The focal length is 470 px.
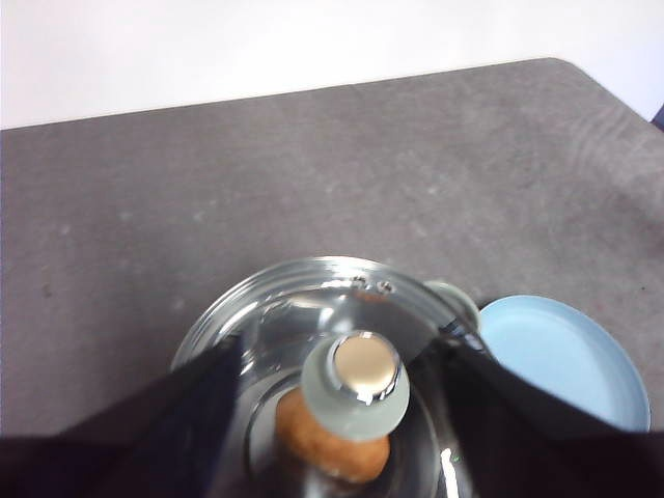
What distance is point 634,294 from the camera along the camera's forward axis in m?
0.63

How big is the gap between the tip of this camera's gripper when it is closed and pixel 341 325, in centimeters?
26.9

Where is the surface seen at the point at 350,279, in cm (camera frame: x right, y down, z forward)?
(0.9, 2.5, 39.9)

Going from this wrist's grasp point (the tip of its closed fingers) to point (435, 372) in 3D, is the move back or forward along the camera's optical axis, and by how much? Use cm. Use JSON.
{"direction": "back", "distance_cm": 2.5}

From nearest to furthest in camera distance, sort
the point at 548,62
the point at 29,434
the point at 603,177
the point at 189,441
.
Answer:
the point at 189,441, the point at 29,434, the point at 603,177, the point at 548,62

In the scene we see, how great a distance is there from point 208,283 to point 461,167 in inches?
17.11

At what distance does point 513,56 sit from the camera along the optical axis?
37.37 inches

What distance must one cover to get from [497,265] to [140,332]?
44.0cm

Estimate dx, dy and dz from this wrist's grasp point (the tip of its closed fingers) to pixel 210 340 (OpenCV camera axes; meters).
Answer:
(-0.096, 0.041, 0.216)

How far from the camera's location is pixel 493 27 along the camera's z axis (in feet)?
2.84

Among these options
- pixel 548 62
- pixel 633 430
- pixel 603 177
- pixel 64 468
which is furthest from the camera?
pixel 548 62

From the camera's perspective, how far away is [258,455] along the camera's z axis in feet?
1.22

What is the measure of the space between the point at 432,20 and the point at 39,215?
660 mm

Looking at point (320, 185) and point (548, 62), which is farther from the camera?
point (548, 62)

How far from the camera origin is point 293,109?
0.77 m

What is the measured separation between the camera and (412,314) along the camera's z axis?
15.56 inches

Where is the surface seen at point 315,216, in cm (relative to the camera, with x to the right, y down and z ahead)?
(-3.2, -4.4, 62.5)

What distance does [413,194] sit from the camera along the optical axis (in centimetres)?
68.5

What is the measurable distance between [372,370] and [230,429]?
19.2 cm

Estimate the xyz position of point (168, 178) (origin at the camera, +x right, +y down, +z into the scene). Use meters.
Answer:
(-0.225, -0.093, 0.622)

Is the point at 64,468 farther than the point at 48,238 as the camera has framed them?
No

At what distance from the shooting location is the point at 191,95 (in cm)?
71.6

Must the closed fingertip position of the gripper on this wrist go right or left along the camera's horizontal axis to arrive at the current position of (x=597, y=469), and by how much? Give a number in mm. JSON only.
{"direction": "right", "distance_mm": 29}

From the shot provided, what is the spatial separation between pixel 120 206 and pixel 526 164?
614 millimetres

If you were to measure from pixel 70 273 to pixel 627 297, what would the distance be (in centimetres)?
67.9

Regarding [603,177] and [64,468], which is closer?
[64,468]

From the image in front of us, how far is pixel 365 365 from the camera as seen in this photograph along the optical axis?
11.22 inches
